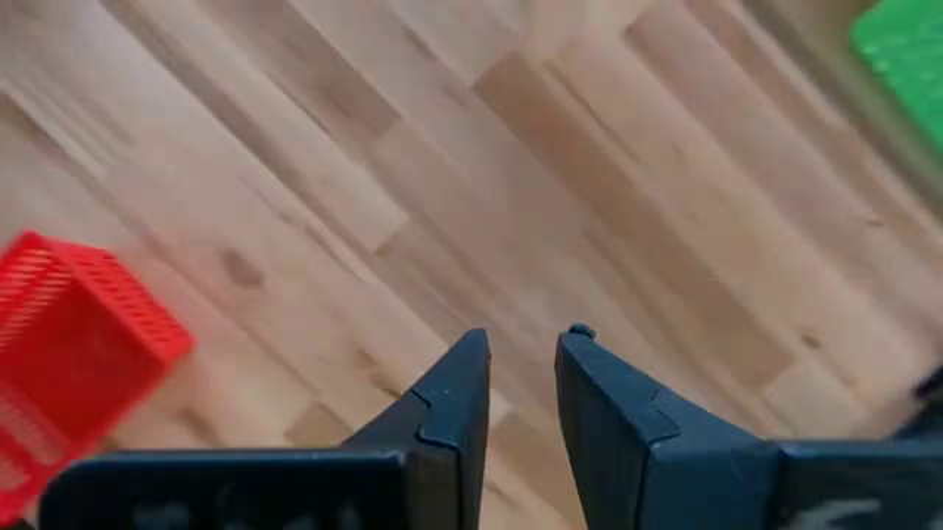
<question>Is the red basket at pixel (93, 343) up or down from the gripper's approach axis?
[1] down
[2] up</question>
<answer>1</answer>
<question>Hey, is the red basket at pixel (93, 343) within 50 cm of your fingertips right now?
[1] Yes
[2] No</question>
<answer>1</answer>
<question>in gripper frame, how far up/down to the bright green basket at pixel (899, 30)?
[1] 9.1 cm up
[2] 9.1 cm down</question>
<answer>1</answer>
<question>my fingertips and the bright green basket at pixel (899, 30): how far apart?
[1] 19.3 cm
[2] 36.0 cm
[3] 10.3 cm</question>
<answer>2</answer>
